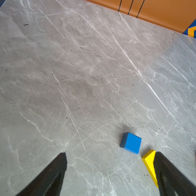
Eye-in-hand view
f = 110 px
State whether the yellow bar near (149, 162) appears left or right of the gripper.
right
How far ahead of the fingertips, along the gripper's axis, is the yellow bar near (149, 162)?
0.082 m
